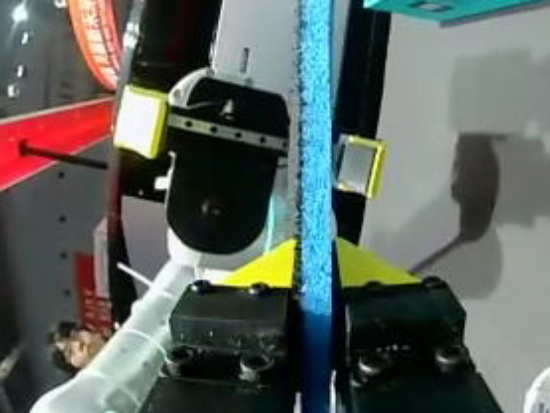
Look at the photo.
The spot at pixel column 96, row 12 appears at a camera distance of 586 cm.
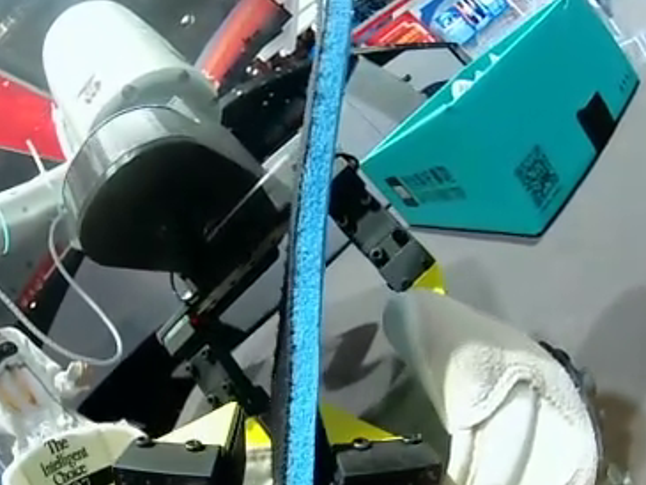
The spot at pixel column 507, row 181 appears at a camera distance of 30 cm.
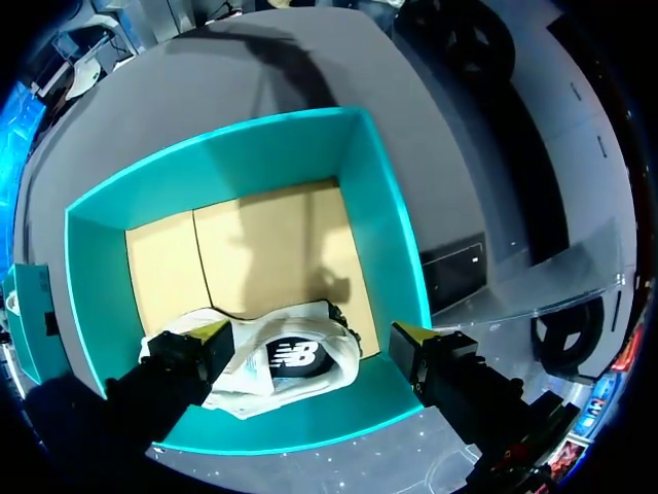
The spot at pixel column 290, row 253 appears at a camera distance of 29 cm.
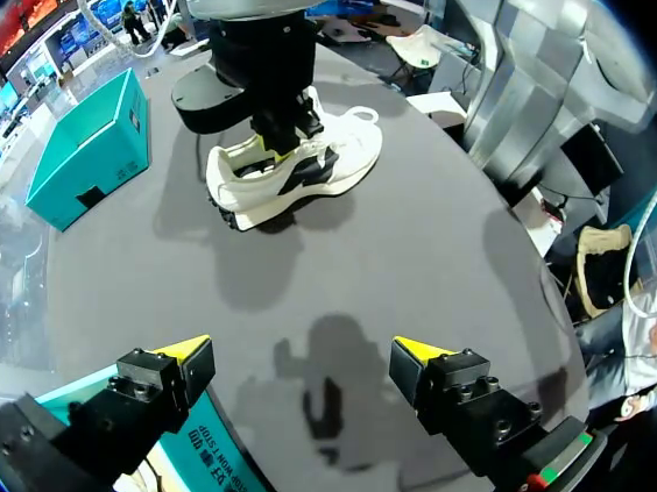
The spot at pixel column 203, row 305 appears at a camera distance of 30 cm.
